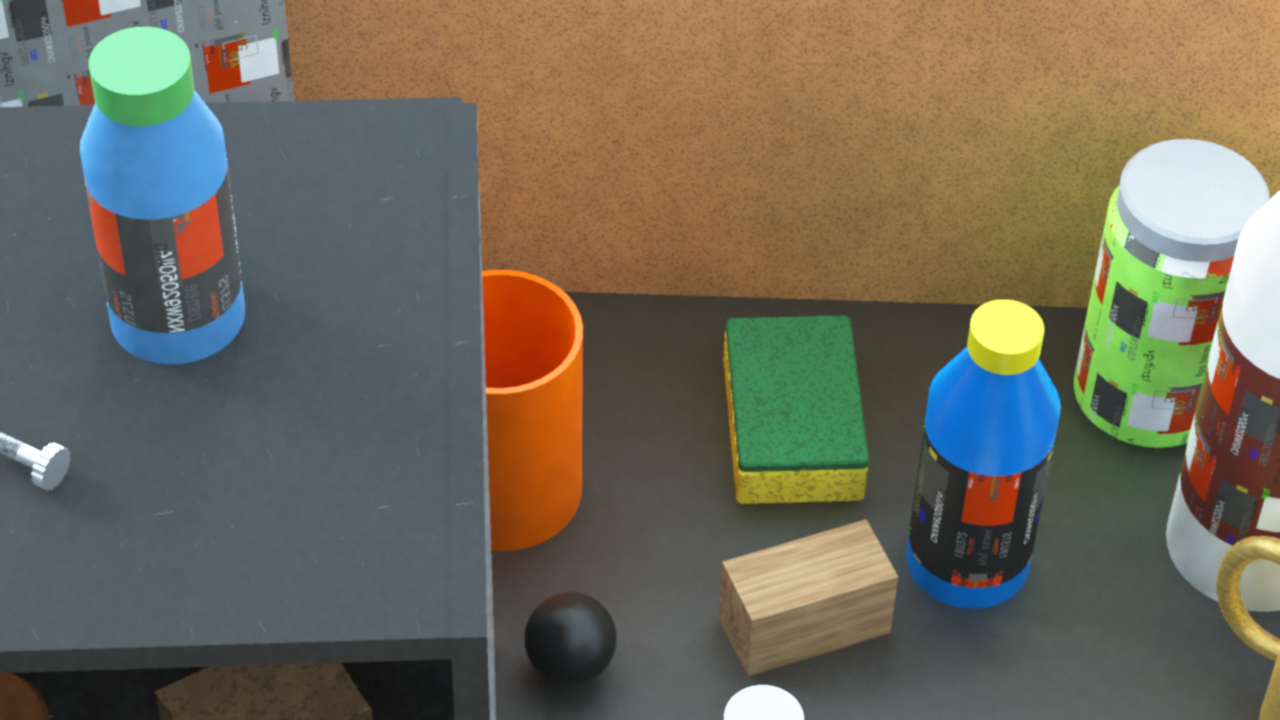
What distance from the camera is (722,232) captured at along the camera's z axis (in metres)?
1.358

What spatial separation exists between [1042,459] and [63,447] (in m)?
0.473

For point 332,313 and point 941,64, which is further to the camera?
point 941,64

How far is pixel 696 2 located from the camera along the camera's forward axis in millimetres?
1251

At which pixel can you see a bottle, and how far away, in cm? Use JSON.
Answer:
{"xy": [984, 462], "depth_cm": 119.3}

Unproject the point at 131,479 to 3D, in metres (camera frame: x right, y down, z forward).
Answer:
(-0.159, 0.037, 0.893)

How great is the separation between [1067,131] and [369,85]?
1.043 ft

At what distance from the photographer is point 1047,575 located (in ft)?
4.203

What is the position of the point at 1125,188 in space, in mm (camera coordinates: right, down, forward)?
(212, -75, 1247)

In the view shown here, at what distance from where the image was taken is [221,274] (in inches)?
35.73

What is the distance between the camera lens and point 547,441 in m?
1.238

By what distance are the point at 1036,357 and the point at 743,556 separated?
6.23 inches

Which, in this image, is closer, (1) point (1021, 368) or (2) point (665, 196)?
(1) point (1021, 368)

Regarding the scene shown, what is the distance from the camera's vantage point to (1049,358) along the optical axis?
1.368m

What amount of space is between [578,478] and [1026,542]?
202 millimetres

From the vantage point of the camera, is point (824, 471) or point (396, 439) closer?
point (396, 439)

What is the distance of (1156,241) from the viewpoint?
4.052ft

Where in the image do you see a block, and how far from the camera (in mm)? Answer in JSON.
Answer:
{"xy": [807, 597], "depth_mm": 1220}

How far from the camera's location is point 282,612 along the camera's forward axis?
859 mm
